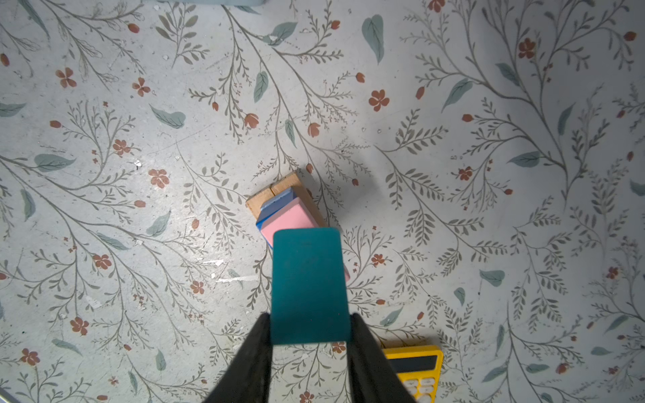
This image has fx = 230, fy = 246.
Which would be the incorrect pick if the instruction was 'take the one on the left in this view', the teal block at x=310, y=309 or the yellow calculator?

the yellow calculator

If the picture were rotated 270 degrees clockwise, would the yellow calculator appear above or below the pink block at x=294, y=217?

above

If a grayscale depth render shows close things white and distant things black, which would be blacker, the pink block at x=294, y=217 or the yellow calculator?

the yellow calculator

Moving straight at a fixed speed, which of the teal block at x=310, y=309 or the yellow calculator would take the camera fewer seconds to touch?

the teal block

